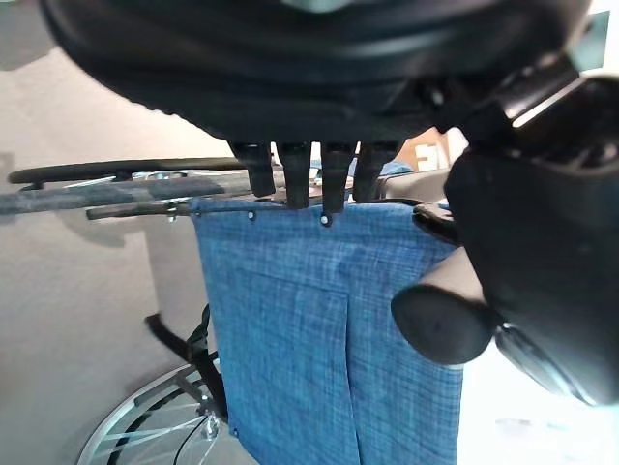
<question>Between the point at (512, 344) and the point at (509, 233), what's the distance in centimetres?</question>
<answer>approx. 3.4 centimetres</answer>
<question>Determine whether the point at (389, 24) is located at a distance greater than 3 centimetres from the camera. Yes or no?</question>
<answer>yes</answer>
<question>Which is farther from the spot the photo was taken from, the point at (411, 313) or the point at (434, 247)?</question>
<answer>the point at (434, 247)</answer>
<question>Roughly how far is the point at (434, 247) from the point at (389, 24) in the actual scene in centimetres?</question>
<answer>approx. 13.9 centimetres</answer>
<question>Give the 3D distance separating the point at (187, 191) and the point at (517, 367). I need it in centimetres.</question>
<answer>approx. 23.7 centimetres</answer>
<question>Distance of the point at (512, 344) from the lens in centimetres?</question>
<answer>approx. 7.6 centimetres</answer>
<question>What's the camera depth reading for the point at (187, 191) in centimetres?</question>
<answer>approx. 23.5 centimetres</answer>
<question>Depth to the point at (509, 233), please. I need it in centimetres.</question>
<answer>approx. 6.0 centimetres</answer>
